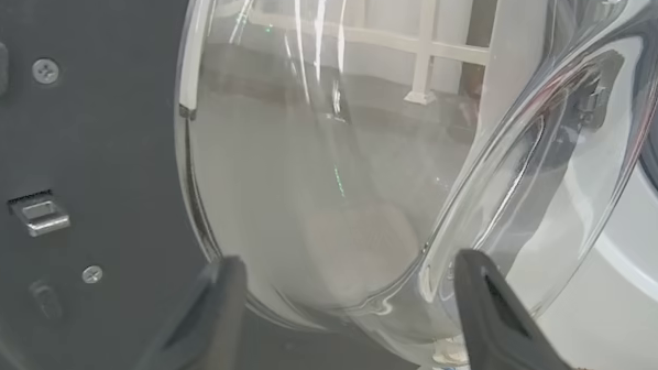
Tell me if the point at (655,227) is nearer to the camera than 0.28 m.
no
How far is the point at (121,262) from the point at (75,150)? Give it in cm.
I get 4.3 cm.
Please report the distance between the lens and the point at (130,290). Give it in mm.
187 mm or so.
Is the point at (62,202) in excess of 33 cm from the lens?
no
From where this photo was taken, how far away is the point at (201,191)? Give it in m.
Somewhere near 0.194 m.
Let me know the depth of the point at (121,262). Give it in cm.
About 18.0 cm.
